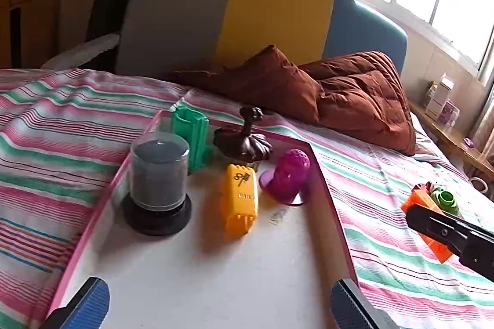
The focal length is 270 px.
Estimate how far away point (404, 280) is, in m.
0.225
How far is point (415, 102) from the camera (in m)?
1.084
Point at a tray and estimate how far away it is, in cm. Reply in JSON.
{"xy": [342, 245], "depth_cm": 20.2}
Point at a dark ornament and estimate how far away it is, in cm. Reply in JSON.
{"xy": [243, 144], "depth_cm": 26.8}
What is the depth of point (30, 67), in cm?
92.0
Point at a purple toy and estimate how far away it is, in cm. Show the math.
Pixel: (287, 175)
Edges: (277, 202), (292, 148)
Apparent span = √((292 − 277)² + (202 − 148)²) = 56 px
True span ≈ 5.6 cm
Depth = focal length × true span / apparent span = 270 × 5.6 / 56 = 27.0 cm
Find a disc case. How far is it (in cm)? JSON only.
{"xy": [158, 188], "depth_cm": 18.6}
